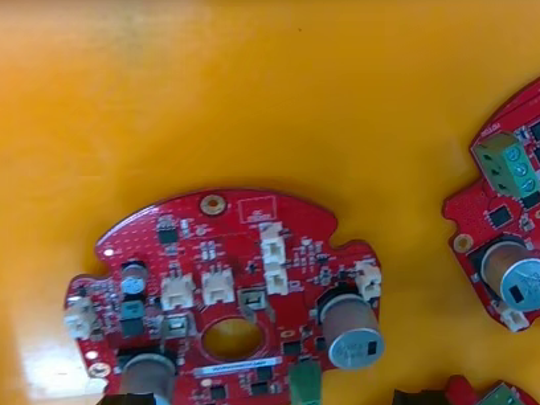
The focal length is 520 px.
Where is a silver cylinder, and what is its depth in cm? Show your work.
Position in the image: (159, 377)
Edges: (128, 363), (171, 397)
Apparent size = sqrt((171 - 128)^2 + (397 - 363)^2) = 55 px
Actual size ≈ 1.6 cm
Distance = focal length * actual size / apparent size = 520 * 1.6 / 55 = 15.1 cm
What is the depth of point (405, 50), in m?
0.14
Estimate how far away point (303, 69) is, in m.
0.14
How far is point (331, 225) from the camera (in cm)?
14.4
